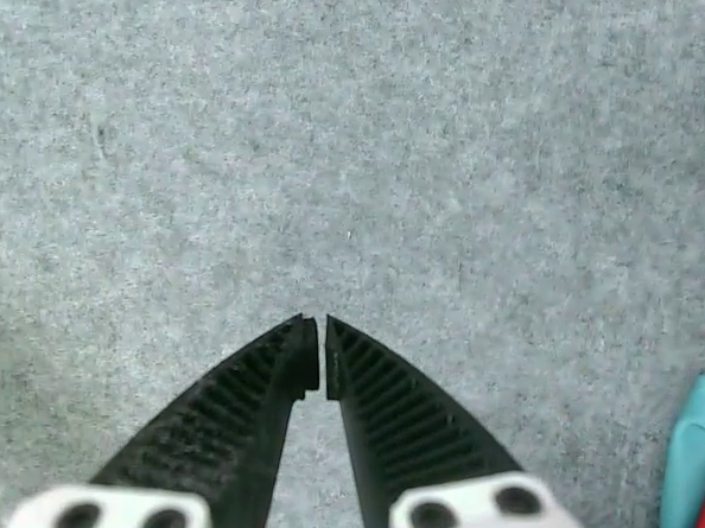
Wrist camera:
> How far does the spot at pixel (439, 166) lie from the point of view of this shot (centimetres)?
Looks like 26.3 cm.
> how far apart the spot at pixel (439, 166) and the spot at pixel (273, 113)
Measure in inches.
Just about 3.4 in.
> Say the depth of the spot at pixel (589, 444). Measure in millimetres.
Looks like 274 mm.
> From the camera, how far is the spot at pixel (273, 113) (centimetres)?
It's roughly 26.8 cm from the lens.
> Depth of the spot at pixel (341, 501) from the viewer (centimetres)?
29.1 cm.
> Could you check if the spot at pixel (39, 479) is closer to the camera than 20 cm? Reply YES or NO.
NO
